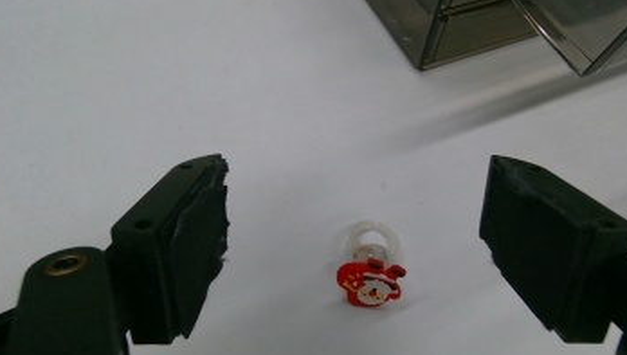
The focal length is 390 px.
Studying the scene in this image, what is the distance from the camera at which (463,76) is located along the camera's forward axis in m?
0.21

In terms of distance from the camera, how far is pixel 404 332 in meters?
0.15

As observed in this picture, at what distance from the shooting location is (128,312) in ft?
0.24

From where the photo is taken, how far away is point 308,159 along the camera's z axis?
184 mm

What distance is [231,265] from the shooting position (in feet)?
0.52

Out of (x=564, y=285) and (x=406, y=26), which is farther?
(x=406, y=26)

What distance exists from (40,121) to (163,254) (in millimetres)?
165

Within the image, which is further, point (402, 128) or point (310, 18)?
point (310, 18)

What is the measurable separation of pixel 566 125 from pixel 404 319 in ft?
0.44

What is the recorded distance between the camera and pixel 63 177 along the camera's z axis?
17.8 cm

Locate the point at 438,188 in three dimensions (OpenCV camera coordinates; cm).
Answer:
(5.7, 0.5, 17.7)

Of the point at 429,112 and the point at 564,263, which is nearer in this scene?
the point at 564,263

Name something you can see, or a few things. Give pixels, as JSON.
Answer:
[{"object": "small ring", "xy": [368, 274]}]

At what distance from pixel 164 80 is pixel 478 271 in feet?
0.58

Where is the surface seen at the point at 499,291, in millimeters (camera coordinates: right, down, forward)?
(75, 46, 154)

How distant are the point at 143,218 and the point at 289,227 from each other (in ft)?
0.32

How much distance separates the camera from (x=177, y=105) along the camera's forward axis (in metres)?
0.20

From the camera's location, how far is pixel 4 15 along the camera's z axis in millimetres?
231
